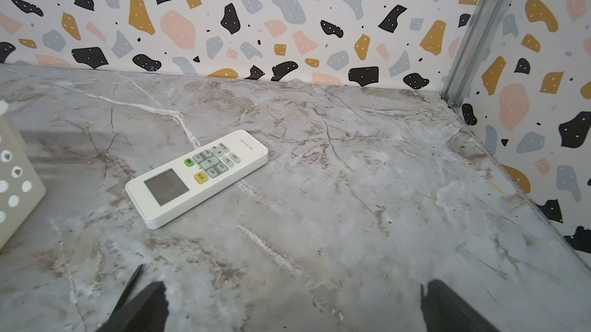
Along whichever side is longest, how long is the remote control?
[1] 135.6 centimeters [2] 28.1 centimeters [3] 12.8 centimeters [4] 61.7 centimeters

3

